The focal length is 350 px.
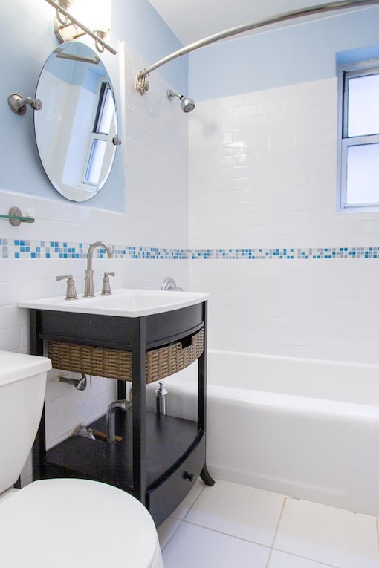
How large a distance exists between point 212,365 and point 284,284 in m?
0.75

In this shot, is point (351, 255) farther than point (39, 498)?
Yes

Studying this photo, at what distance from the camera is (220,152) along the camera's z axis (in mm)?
2545

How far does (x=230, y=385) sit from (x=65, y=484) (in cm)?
161

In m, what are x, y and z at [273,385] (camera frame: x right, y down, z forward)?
(0.55, 0.67, 2.31)

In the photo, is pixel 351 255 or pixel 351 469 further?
pixel 351 255

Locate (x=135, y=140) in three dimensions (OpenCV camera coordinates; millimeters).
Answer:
(-306, -812, 1954)

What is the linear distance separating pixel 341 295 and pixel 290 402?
1.02 meters

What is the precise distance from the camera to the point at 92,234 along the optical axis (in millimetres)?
1598

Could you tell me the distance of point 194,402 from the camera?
170cm

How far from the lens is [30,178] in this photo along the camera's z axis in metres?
1.28

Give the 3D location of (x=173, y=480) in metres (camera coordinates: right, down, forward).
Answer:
(-0.06, 0.71, 1.26)

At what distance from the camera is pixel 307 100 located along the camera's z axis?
2.30 m

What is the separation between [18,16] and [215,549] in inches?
79.7

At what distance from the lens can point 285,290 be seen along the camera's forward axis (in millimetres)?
2410

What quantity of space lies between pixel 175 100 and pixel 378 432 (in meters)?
2.26

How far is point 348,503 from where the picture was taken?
1.47 metres

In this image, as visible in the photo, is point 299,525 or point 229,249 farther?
point 229,249

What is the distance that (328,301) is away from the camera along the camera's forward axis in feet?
7.59

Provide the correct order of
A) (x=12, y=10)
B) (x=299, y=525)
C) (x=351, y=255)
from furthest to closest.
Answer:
(x=351, y=255) → (x=299, y=525) → (x=12, y=10)

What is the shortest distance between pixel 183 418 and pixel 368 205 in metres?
1.84

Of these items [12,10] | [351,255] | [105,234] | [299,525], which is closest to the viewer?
[12,10]

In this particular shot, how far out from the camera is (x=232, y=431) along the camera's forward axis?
1.62 meters
